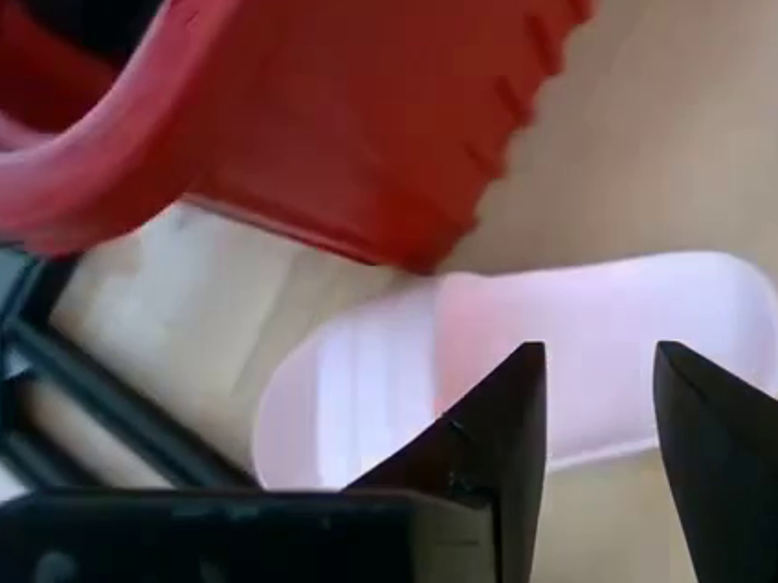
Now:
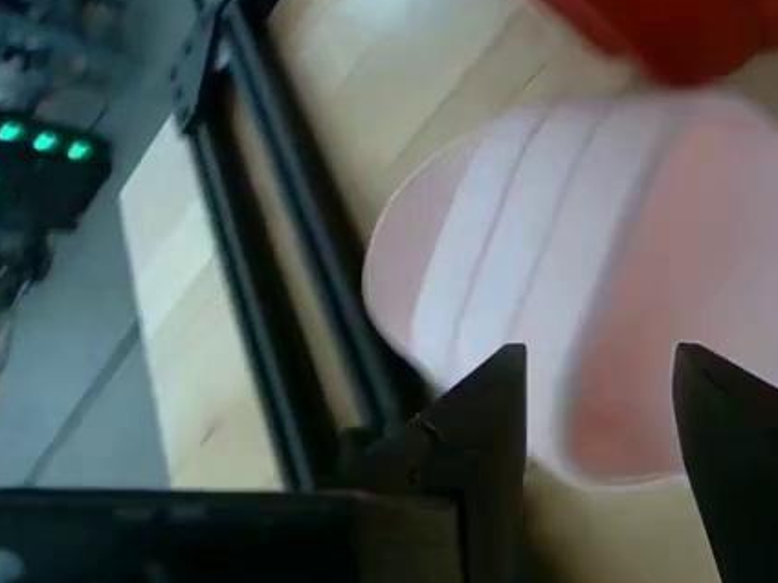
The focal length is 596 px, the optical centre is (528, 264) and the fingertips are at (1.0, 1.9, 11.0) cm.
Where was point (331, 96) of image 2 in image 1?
[151, 357]
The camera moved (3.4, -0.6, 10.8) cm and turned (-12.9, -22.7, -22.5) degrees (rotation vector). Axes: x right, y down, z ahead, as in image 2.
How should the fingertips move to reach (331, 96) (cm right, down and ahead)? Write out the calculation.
Match in image 1: (151, 357)
Lens distortion: small
With the camera's turn undone = (151, 357) rotated by (12.9, 22.7, 22.5) degrees = (439, 131)
Disparity in x = 439 - 331 = 108 px
Pixels from centre = 439 - 528 = -89 px
Depth = (focal length * move right - pixels from centre * move ahead) / disparity = (596 * 3.4 - (-89) * 10.8) / 108 = (2026.4 - (-961.2)) / 108 = 2987.6 / 108 = 27.7 cm
Right of the camera = (x - centre x) * depth / focal length = (331 - 528) * 27.7 / 596 = -9.2 cm
Down from the camera = (y - centre y) * depth / focal length = (96 - 264) * 27.7 / 596 = -7.8 cm
From the fingertips = (right, down, depth) - fingertips = (-9.2, -7.8, 27.7) - (1.0, 1.9, 11.0) = (-10.2, -9.7, 16.7) cm
Would the fingertips close on that exact spot? no
